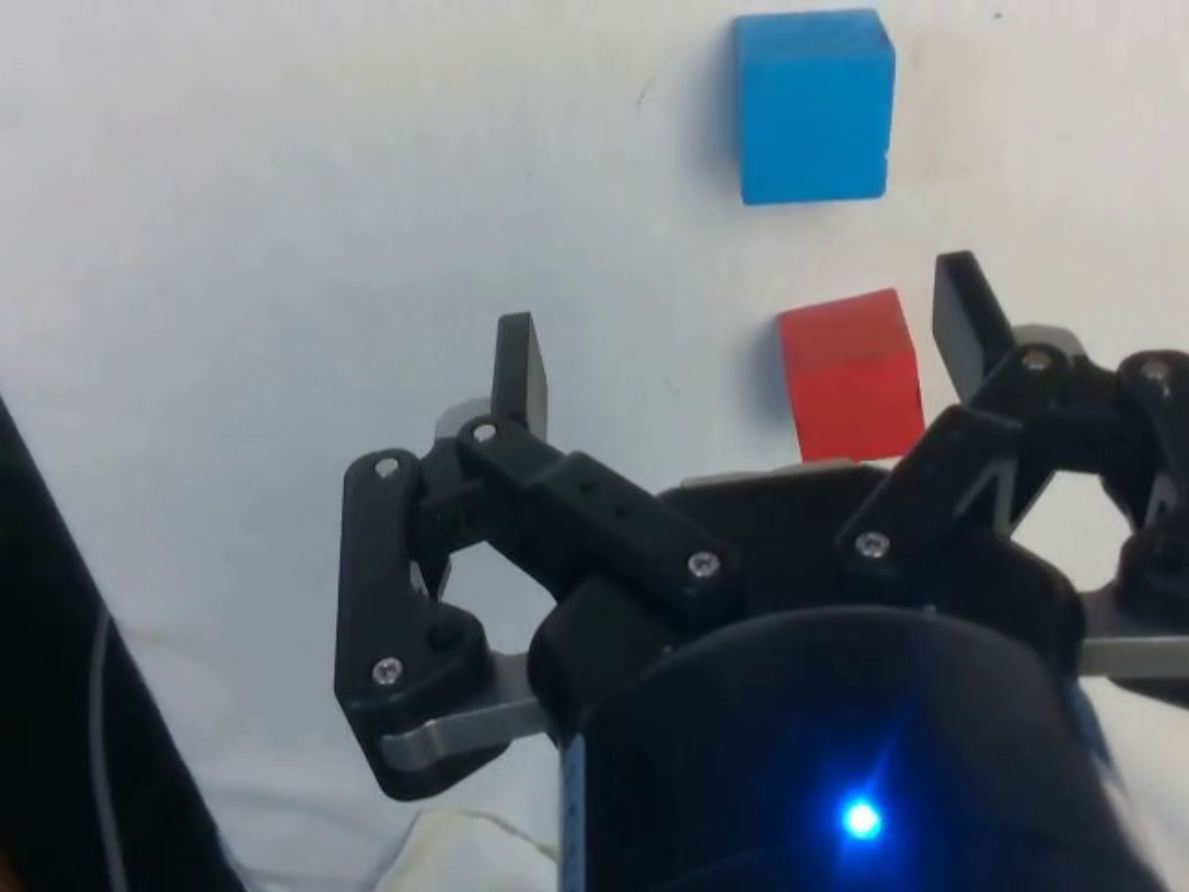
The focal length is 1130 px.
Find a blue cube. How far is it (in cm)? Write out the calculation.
Pixel: (814, 73)
Opposite edges: (738, 109), (893, 104)
Size in the image = √((893 - 738)² + (109 - 104)²) = 155 px
True size ≈ 5.0 cm
Depth = focal length × true size / size in the image = 1130 × 5.0 / 155 = 36.5 cm
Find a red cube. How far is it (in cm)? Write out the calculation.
Pixel: (851, 380)
Opposite edges: (788, 393), (916, 368)
Size in the image = √((916 - 788)² + (393 - 368)²) = 130 px
True size ≈ 4.8 cm
Depth = focal length × true size / size in the image = 1130 × 4.8 / 130 = 41.7 cm
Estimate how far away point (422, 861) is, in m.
0.704
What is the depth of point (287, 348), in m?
0.501
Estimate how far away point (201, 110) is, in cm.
43.8
